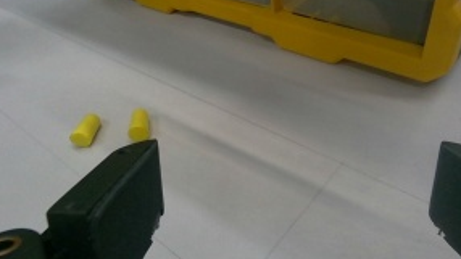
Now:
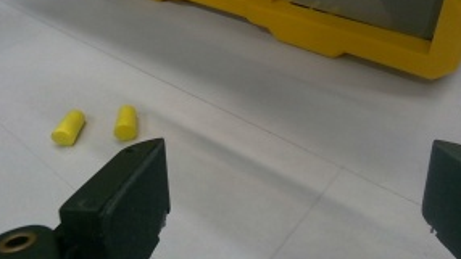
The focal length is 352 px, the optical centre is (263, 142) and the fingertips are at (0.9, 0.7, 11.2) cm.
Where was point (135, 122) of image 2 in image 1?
[148, 124]
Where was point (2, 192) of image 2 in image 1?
[24, 189]
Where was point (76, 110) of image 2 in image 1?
[92, 114]
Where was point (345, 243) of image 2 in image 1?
[345, 232]
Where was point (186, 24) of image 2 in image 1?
[193, 35]
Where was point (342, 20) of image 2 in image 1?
[341, 28]
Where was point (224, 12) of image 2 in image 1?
[230, 22]
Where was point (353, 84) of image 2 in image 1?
[352, 88]
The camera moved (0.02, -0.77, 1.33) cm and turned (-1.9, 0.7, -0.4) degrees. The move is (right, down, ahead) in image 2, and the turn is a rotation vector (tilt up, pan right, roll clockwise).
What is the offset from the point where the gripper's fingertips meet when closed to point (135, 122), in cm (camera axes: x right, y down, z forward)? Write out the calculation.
Same point in image 1: (148, 124)
Lens distortion: small
Corrected for the turn = (148, 124) rotated by (1.9, -0.7, 0.4) degrees = (143, 111)
Parallax in y = 111 - 122 = -11 px
Pixels from centre = 111 - 142 = -31 px
Depth = (focal length * move down - pixels from centre * move ahead) / parallax = (352 * (-0.77) - (-31) * 1.33) / (-11) = (-271.04 - (-41.23)) / (-11) = -229.81 / (-11) = 20.9 cm
Right of the camera = (x - centre x) * depth / focal length = (135 - 263) * 20.9 / 352 = -7.6 cm
Down from the camera = (y - centre y) * depth / focal length = (122 - 142) * 20.9 / 352 = -1.2 cm
Offset = (right, down, depth) - fingertips = (-7.6, -1.2, 20.9) - (0.9, 0.7, 11.2) = (-8.5, -1.9, 9.7) cm
Between the fingers? no
